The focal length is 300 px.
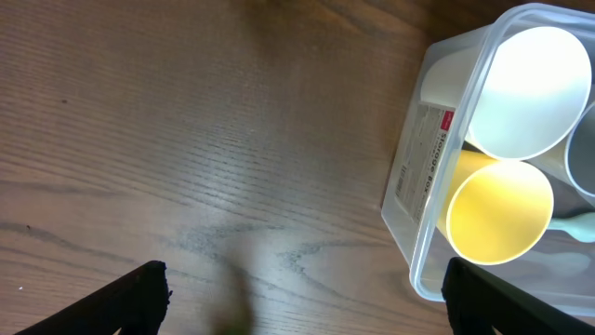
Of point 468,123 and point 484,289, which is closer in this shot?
point 484,289

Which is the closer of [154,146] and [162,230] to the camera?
[154,146]

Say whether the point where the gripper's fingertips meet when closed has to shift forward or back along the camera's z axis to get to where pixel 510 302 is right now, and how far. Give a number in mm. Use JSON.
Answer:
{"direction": "back", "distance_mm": 30}

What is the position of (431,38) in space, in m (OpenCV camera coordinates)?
(0.109, -0.107, 0.247)

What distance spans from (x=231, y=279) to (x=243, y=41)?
0.222 metres

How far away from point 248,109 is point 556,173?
9.05 inches

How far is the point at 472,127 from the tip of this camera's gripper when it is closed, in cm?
15.1

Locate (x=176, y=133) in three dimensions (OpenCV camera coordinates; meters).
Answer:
(-0.104, -0.029, 0.252)

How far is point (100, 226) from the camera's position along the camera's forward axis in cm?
27.1

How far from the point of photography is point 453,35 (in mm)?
247

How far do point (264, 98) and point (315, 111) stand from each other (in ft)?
0.145

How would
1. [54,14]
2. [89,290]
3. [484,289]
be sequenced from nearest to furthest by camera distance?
[484,289] → [54,14] → [89,290]

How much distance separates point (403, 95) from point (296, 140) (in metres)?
0.101

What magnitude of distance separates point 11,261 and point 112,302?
0.306m

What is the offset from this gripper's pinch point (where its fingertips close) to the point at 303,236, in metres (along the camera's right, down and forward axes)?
(0.004, 0.033, 0.198)

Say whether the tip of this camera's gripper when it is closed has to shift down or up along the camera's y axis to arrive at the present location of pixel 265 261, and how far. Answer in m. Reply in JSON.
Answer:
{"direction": "down", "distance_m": 0.059}

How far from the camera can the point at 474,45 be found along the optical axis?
0.179 m

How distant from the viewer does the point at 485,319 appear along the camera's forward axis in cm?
7.6

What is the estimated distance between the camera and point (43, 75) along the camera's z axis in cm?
23.0

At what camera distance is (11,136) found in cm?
24.1

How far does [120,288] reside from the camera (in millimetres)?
73

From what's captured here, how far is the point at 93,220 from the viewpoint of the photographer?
269 mm

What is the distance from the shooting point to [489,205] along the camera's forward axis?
0.776ft

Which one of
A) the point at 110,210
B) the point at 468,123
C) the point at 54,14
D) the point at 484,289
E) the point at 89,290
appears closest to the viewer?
the point at 484,289

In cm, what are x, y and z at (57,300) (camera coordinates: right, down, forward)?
(-23.6, 12.8, 29.1)

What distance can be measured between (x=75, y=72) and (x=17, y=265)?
191 millimetres
